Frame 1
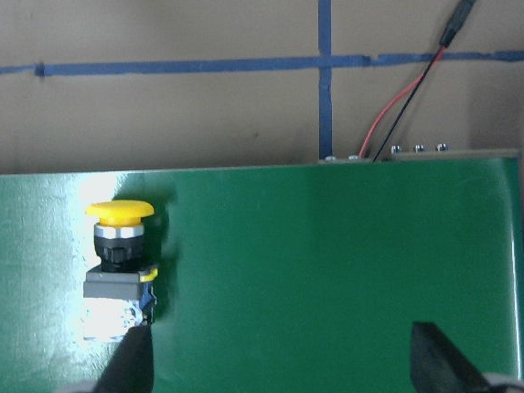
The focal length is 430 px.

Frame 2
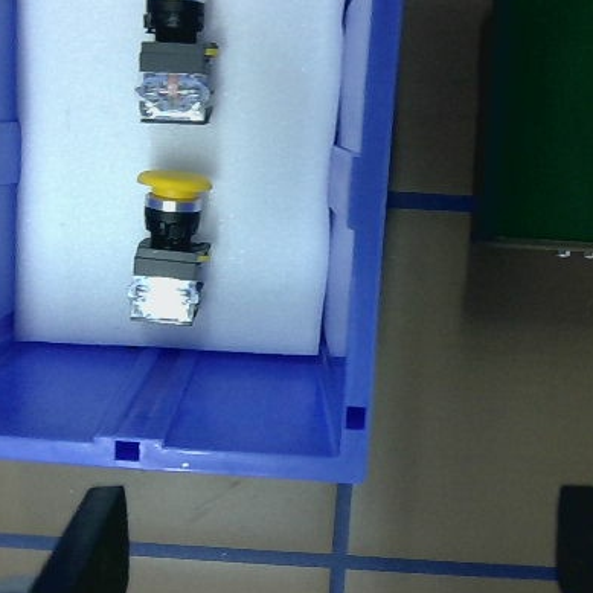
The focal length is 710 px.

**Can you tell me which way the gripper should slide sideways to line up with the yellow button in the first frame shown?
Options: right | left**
left

